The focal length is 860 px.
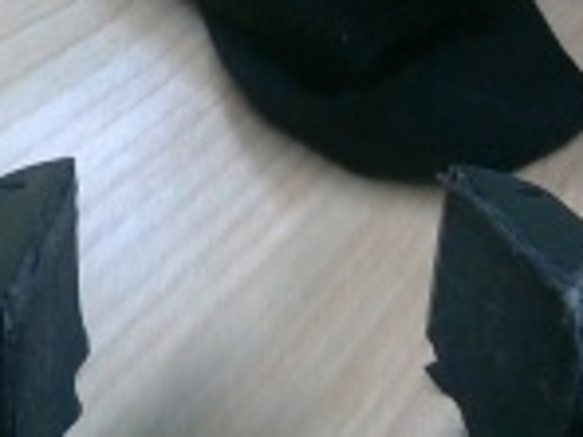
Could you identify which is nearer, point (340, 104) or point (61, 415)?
point (61, 415)

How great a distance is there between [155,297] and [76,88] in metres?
0.047

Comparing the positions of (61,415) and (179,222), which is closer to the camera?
(61,415)

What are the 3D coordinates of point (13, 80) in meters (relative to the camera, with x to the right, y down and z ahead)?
(-0.054, -0.027, 0.159)

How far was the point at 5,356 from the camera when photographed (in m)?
0.070

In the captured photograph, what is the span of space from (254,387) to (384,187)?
0.171ft

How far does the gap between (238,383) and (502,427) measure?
0.191ft

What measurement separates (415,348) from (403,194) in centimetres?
3.3

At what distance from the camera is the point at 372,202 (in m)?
0.168

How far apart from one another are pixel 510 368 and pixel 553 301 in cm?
1.1

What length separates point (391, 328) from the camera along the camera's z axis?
153mm

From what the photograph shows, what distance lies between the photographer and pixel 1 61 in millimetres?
161

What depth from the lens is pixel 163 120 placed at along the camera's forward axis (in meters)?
0.164

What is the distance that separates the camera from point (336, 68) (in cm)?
17.0

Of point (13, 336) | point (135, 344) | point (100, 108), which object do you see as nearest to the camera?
point (13, 336)

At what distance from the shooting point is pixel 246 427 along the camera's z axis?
0.135 m

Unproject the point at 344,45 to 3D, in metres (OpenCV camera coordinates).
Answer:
(0.010, -0.034, 0.169)

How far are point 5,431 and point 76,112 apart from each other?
9.8 centimetres

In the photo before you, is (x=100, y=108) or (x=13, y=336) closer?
(x=13, y=336)

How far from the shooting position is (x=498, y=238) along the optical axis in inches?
3.54

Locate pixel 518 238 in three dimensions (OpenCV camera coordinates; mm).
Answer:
(22, 2, 88)

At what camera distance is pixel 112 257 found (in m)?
0.144

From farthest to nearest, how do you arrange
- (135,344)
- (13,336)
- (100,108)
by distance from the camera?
1. (100,108)
2. (135,344)
3. (13,336)
